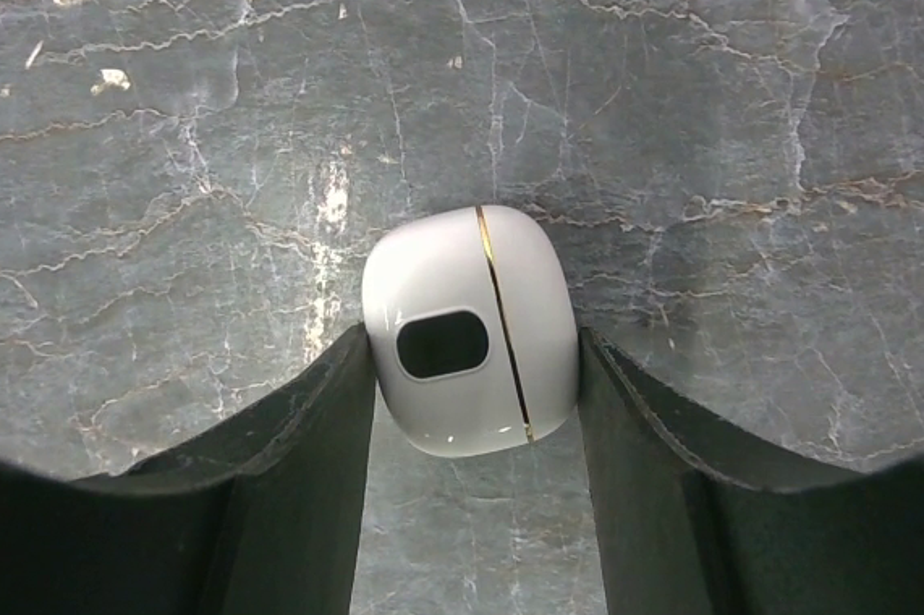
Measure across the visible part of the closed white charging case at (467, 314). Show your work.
True size ≈ 5.2 cm
Opposite edges: (443, 214), (501, 448)
Size in the image = √((501 − 443)² + (448 − 214)²) = 241 px
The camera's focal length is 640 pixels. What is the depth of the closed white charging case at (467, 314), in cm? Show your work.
Distance = focal length × true size ÷ size in the image = 640 × 5.2 ÷ 241 = 13.8 cm
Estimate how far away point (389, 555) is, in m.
0.172
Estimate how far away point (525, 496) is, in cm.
16.4
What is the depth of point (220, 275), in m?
0.166
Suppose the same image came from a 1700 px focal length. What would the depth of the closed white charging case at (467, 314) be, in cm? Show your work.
Distance = focal length × true size ÷ size in the image = 1700 × 5.2 ÷ 241 = 36.7 cm
